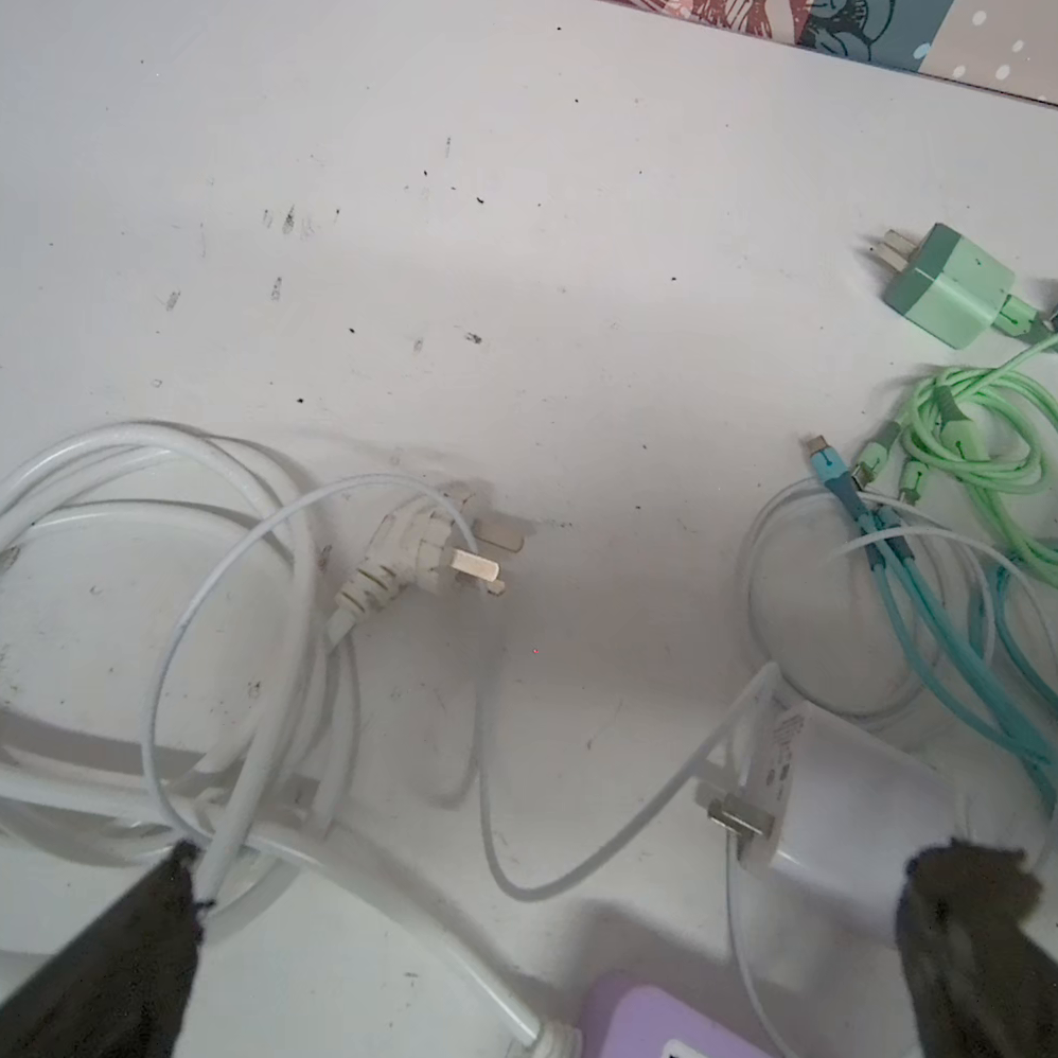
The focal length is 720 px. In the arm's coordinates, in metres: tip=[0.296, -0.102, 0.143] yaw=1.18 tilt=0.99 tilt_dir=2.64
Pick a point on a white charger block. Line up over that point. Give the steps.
White charger block: at (861, 805)
Going straight down, the gripper lands at: (457, 910)
Error right in the image: about 0.117 m
Error up in the image: about 0.025 m
Image right, in the arm's axes = (cos(yaw), sin(yaw)) = (cos(1.18), sin(1.18)) = (0.381, 0.925)
Image up, in the arm's axes = (-sin(yaw), cos(yaw)) = (-0.925, 0.381)
Move = error right * image right + error up * image up = 0.117 * (0.381, 0.925) + 0.025 * (-0.925, 0.381) = (0.021, 0.118) m
Target = tip + move = (0.296, -0.102) + (0.021, 0.118) = (0.317, 0.016) m
Length of the move = sqrt(0.021^2 + 0.118^2) = 0.120 m
Already lined up (within 0.02 m)? 0.120 >= 0.02, so no
